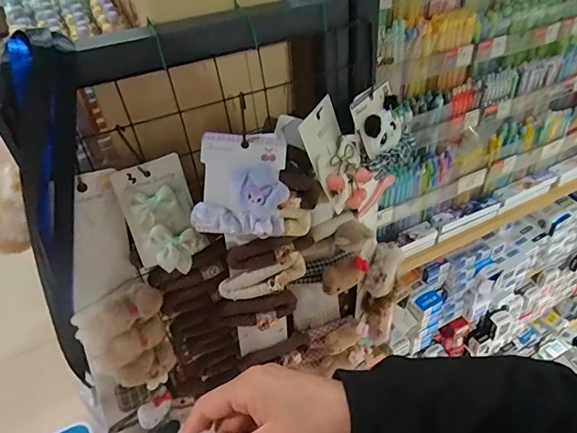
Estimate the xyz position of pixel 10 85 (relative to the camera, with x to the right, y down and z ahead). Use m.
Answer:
(-0.203, -0.096, 0.343)

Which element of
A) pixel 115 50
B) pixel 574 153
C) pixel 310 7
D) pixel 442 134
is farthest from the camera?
pixel 574 153

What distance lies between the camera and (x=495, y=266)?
2.853 ft

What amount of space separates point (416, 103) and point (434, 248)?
0.281 metres

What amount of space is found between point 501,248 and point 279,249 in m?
0.624

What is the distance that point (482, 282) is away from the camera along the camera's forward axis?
874 mm

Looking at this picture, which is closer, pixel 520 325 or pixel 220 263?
pixel 220 263

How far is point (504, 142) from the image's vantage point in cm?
79.0

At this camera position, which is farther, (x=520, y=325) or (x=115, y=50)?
(x=520, y=325)

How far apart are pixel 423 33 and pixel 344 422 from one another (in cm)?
58.4

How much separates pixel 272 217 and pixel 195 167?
0.093m

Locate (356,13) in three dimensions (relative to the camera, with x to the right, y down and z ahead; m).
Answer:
(0.069, -0.206, 0.444)

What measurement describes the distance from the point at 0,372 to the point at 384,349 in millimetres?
1591

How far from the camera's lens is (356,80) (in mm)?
488

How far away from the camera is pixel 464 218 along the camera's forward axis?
2.611ft

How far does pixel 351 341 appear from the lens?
640 mm

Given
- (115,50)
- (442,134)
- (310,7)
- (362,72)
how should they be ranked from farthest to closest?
(442,134)
(362,72)
(310,7)
(115,50)

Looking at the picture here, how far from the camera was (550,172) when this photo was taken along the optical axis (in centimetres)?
89.6

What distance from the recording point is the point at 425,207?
778 millimetres

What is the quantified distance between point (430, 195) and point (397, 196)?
0.096m

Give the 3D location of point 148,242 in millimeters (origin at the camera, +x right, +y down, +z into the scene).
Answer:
(-135, 25, 442)

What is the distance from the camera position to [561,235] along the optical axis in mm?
989

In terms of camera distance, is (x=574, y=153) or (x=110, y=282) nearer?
(x=110, y=282)
